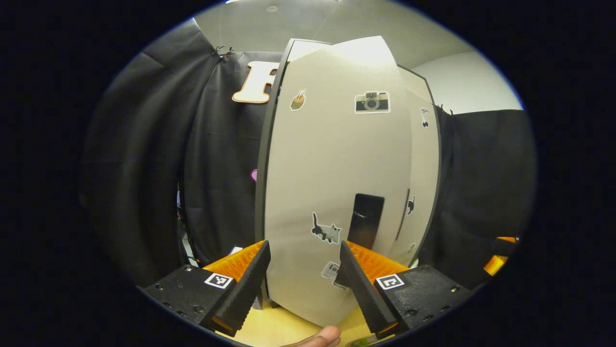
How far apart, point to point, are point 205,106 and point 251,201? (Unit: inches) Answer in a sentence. In the real scene, point 205,106 and point 251,201 are separated by 21.8 in, point to point.
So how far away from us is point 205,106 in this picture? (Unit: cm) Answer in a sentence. In this image, the depth of point 205,106 is roughly 52.8 cm.
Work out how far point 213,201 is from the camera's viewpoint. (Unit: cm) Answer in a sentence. From where the picture was taken, point 213,201 is about 59.6 cm away.
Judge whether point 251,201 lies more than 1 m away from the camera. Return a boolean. false
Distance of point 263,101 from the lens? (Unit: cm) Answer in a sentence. The distance between the lens and point 263,101 is 58.1 cm.
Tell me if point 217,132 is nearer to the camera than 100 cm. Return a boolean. true
